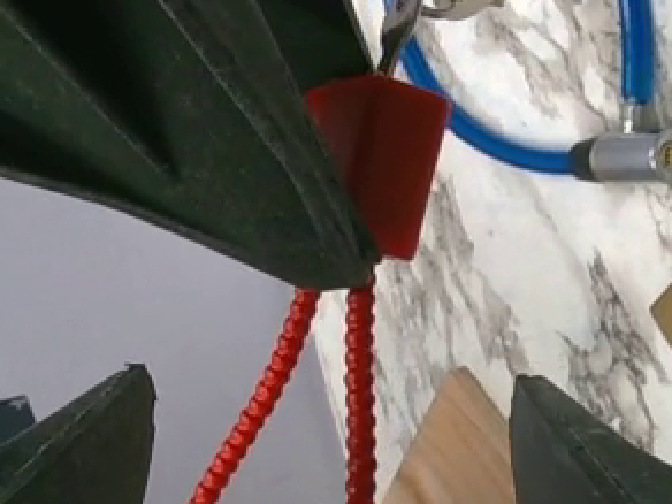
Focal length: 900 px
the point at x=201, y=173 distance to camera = 14.2 cm
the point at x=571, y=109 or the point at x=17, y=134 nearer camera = The point at x=17, y=134
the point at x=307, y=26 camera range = 17.7 cm
